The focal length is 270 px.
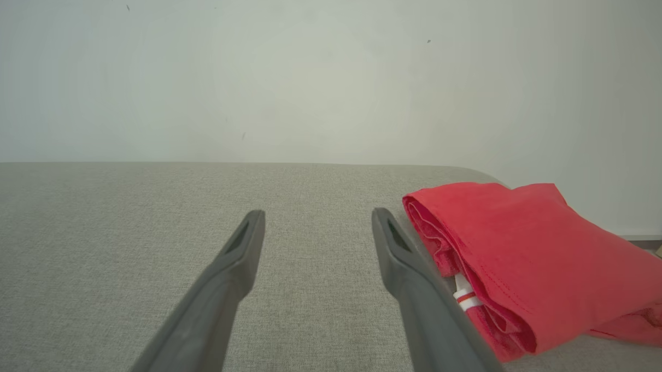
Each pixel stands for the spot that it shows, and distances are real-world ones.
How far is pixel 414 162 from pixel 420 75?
7.39 inches

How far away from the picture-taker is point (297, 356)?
0.173 metres

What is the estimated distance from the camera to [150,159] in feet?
2.006

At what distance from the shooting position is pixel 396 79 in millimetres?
574

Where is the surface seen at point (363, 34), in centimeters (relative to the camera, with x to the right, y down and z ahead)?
(6.2, -28.9, 53.7)

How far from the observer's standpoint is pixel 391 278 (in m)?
0.087

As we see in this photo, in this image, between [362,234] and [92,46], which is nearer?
[362,234]

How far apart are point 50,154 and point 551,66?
1117 mm

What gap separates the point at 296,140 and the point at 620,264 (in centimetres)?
54.2

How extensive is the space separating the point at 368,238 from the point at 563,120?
2.087 feet

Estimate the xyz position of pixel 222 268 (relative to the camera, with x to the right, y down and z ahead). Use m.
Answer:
(-0.032, 0.024, 0.077)

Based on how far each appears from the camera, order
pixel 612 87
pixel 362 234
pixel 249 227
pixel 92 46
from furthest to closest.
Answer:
pixel 612 87
pixel 92 46
pixel 362 234
pixel 249 227

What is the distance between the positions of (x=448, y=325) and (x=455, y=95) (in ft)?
2.036

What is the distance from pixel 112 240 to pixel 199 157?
39.0cm

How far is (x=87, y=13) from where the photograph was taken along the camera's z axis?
49.3cm

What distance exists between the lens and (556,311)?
0.172 m

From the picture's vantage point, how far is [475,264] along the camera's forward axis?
0.652 ft

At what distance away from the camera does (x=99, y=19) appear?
49.9cm

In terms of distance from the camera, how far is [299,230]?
0.932 feet

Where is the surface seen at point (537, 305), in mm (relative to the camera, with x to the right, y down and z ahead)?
(141, 81, 174)

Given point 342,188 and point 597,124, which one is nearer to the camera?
point 342,188

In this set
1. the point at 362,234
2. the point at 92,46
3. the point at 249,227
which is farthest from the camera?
the point at 92,46

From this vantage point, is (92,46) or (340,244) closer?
(340,244)
